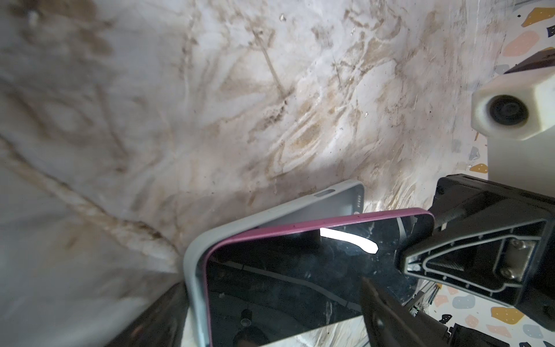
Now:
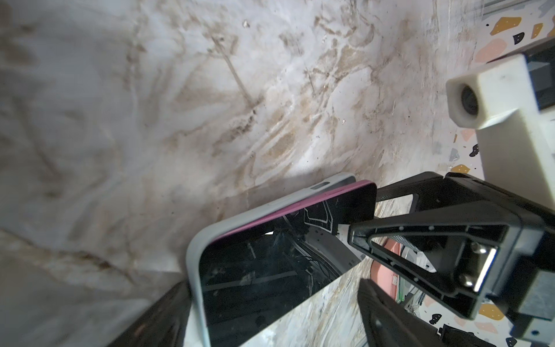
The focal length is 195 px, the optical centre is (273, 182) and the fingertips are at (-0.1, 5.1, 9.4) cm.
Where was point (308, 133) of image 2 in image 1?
[333, 124]
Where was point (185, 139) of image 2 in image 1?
[226, 126]
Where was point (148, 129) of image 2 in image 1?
[196, 115]
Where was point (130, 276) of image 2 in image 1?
[176, 247]
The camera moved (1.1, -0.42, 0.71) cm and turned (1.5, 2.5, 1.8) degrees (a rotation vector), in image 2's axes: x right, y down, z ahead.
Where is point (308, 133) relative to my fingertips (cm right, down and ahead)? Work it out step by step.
Match in image 1: (333, 124)
Lens distortion: small
Without the rotation = (333, 124) rotated by (-1.5, -2.5, -1.8) degrees = (322, 128)
Shift in x = 322 - 308 = 14 px
Pixels from centre = 322 - 273 = 49 px
Depth = (focal length * move right - pixels from centre * move ahead) / shift = (195 * 1.1 - 49 * 0.71) / 14 = (214.5 - 34.79) / 14 = 179.71 / 14 = 12.8 cm
Right of the camera ≈ 2.3 cm
Down from the camera ≈ -3.0 cm
Offset = (right, down, depth) - fingertips = (2.3, -3.0, 12.8) - (-0.1, 5.1, 9.4) = (2.4, -8.1, 3.4) cm
Is that point where the fingertips would close? no
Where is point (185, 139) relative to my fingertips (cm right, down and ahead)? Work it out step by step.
Match in image 1: (226, 126)
Lens distortion: small
Without the rotation = (226, 126) rotated by (-1.5, -2.5, -1.8) degrees = (216, 133)
Shift in x = 216 - 185 = 31 px
Pixels from centre = 216 - 273 = -57 px
Depth = (focal length * move right - pixels from centre * move ahead) / shift = (195 * 1.1 - (-57) * 0.71) / 31 = (214.5 - (-40.47)) / 31 = 254.97 / 31 = 8.2 cm
Right of the camera = (x - centre x) * depth / focal length = (185 - 273) * 8.2 / 195 = -3.7 cm
Down from the camera = (y - centre y) * depth / focal length = (139 - 182) * 8.2 / 195 = -1.8 cm
Offset = (right, down, depth) - fingertips = (-3.7, -1.8, 8.2) - (-0.1, 5.1, 9.4) = (-3.6, -6.9, -1.2) cm
Is that point where the fingertips would close? no
